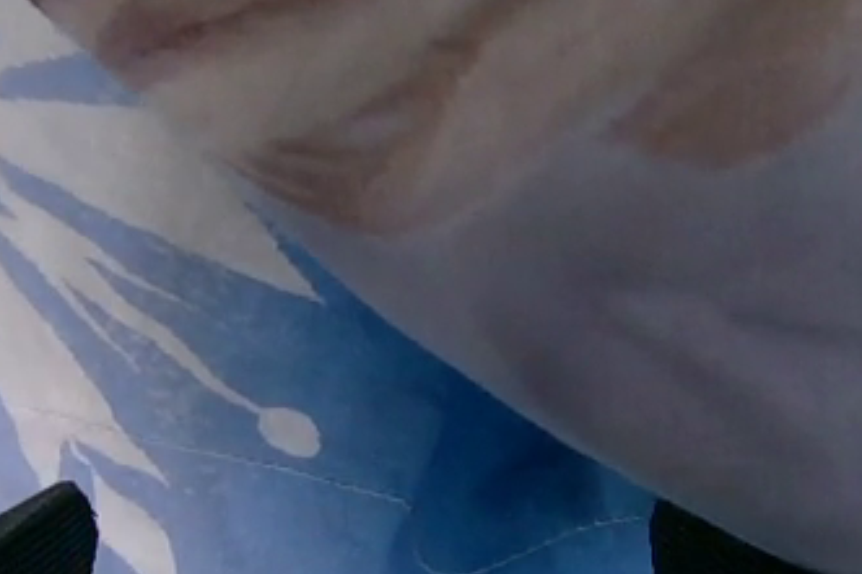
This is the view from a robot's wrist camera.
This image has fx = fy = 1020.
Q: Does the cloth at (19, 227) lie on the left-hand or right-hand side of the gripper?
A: Left
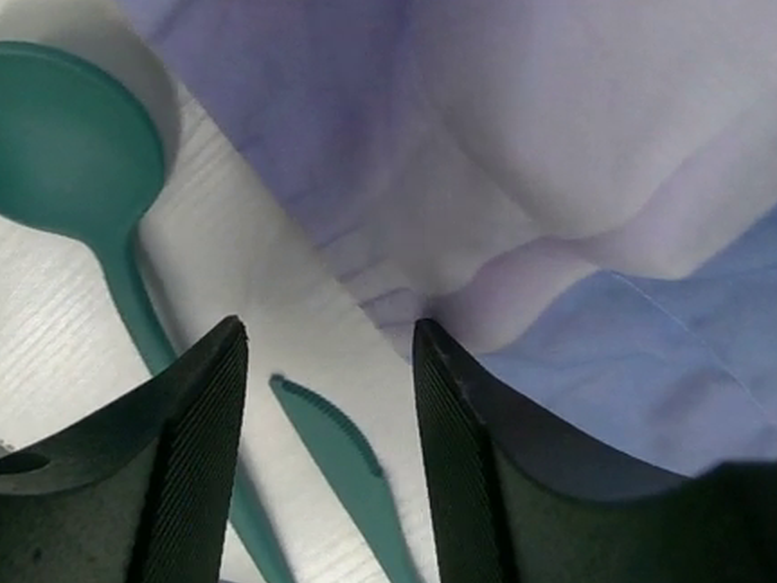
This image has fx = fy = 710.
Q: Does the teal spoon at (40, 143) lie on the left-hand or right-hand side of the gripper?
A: Left
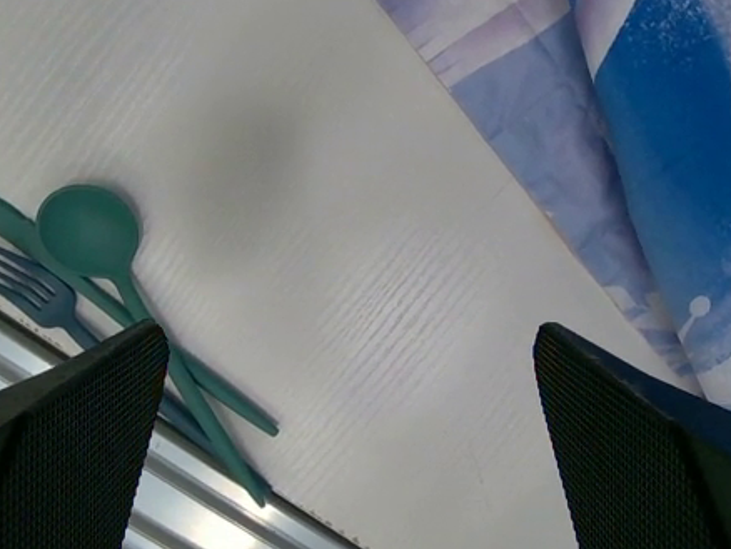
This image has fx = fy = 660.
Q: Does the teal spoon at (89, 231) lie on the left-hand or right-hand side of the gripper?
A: Left
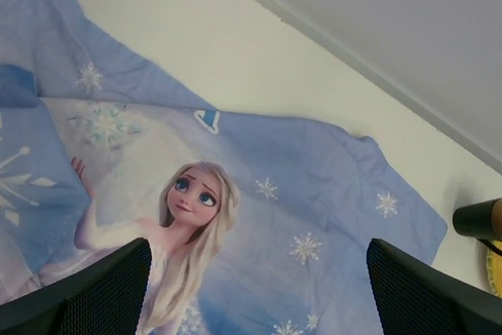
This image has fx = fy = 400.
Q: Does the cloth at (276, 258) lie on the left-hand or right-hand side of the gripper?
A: Right
